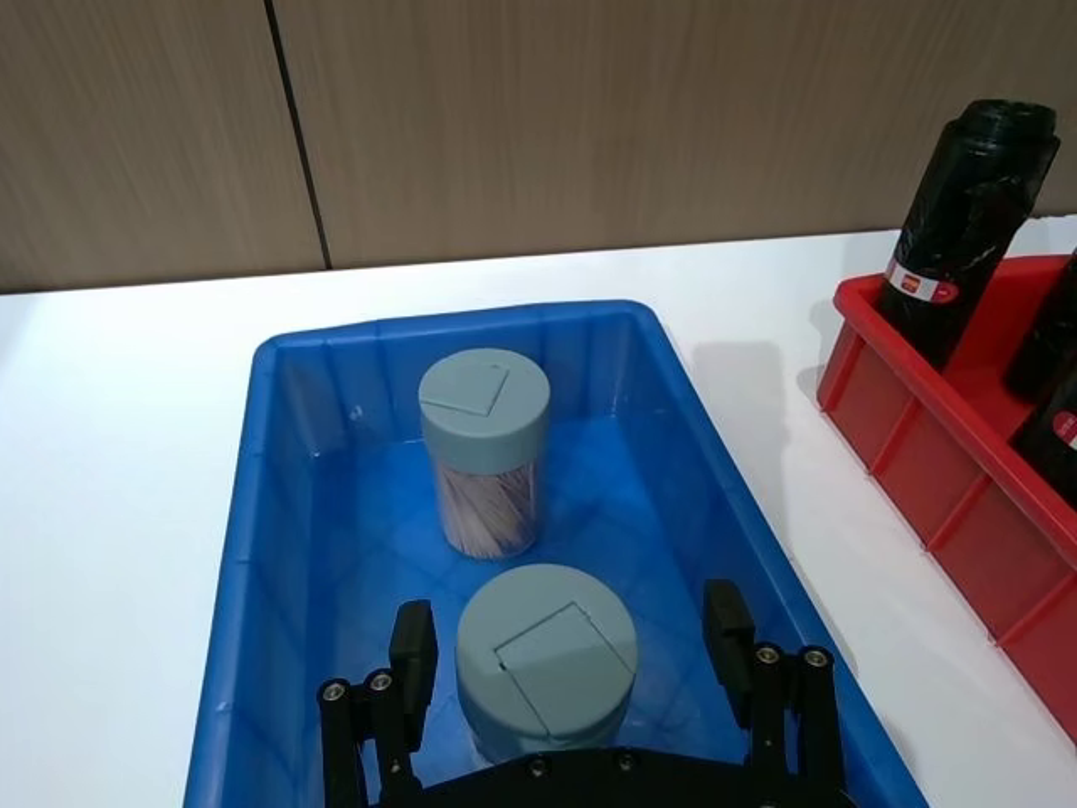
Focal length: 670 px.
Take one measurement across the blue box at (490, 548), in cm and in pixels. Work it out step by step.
True size ≈ 17.1 cm
Opposite edges: (221, 578), (761, 518)
Size in the image = √((761 − 221)² + (578 − 518)²) = 543 px
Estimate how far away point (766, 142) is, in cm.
45.3
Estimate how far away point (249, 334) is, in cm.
39.8
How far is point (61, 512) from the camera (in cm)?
30.1
